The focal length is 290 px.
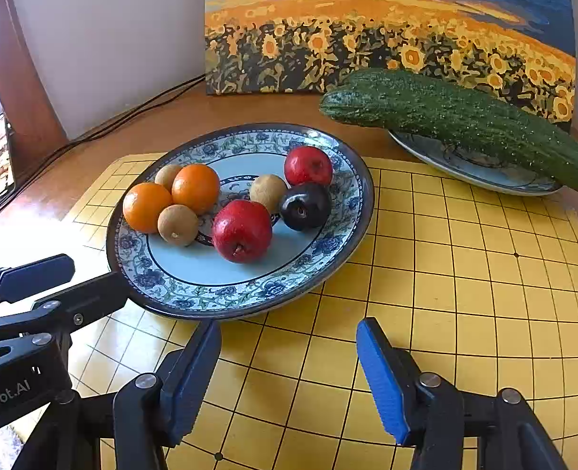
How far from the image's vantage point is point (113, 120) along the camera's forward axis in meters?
0.407

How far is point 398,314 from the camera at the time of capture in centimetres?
13.0

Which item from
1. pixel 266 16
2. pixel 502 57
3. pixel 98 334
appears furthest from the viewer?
pixel 266 16

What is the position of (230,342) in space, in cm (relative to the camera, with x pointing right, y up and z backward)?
(-2.8, -5.1, -13.1)

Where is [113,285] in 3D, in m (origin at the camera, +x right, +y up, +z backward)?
(-0.067, -0.018, -0.095)

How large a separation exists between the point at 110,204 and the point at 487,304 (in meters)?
0.288

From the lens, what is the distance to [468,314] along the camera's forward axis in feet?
0.403

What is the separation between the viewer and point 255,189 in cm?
16.9

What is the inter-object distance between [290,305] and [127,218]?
0.375ft

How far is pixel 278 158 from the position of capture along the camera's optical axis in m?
0.217

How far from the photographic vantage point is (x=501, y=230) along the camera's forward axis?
0.505 ft

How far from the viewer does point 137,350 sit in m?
0.131

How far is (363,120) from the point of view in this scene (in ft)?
0.654

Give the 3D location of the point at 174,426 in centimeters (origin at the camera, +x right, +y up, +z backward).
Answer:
(-2.9, -4.8, -5.8)

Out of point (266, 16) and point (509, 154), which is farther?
point (266, 16)

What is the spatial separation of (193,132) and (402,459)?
33.4cm

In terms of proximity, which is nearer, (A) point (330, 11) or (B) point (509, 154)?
(B) point (509, 154)

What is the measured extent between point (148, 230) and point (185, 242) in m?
0.029

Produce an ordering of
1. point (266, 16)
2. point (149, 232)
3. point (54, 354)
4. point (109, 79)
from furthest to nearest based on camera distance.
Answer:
point (109, 79) > point (266, 16) > point (149, 232) > point (54, 354)

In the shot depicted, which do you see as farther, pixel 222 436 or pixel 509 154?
pixel 509 154

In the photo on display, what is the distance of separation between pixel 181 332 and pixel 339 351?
80 millimetres

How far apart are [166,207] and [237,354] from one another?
0.098 meters

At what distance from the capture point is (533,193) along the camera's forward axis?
142mm
